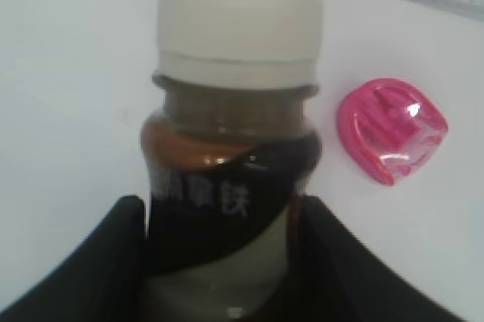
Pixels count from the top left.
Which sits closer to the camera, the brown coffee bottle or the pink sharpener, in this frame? The brown coffee bottle, it seems.
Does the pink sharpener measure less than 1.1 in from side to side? Nope
